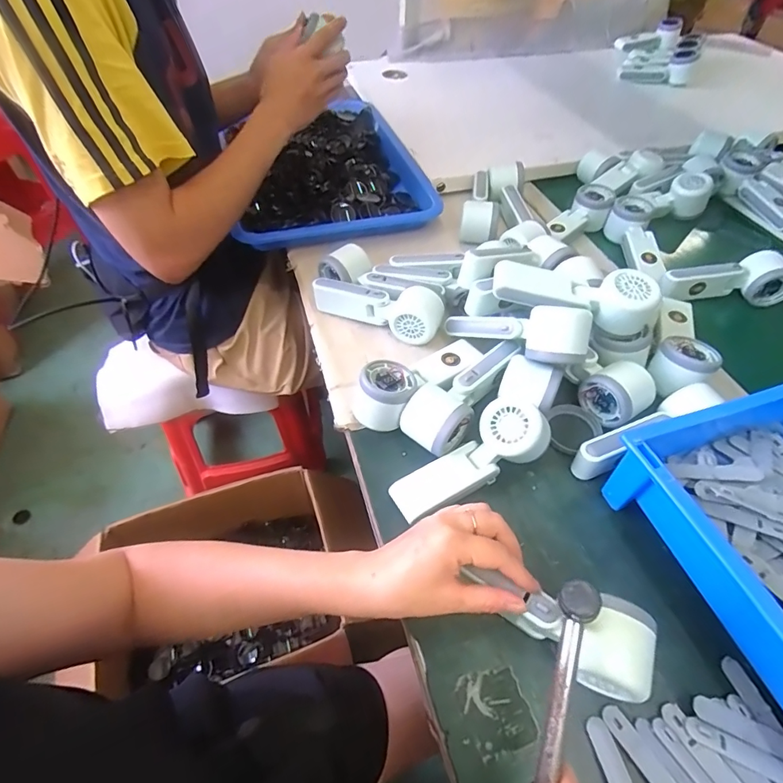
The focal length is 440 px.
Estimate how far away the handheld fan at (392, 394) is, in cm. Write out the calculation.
Edge pixels: (363, 427), (466, 340)
True size ≈ 14.7 cm
Apparent size = √((466 - 363)² + (427 - 340)²) = 135 px
Distance from the camera = focal length · true size / apparent size = 440 · 14.7 / 135 = 47.9 cm
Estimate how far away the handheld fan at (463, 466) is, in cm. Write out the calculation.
Edge pixels: (390, 497), (545, 415)
True size ≈ 16.3 cm
Apparent size = √((545 - 390)² + (497 - 415)²) = 175 px
Distance from the camera = focal length · true size / apparent size = 440 · 16.3 / 175 = 41.0 cm
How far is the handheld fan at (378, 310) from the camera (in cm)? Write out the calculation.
Edge pixels: (316, 308), (443, 318)
True size ≈ 15.9 cm
Apparent size = √((443 - 316)² + (318 - 308)²) = 127 px
Distance from the camera = focal length · true size / apparent size = 440 · 15.9 / 127 = 55.1 cm
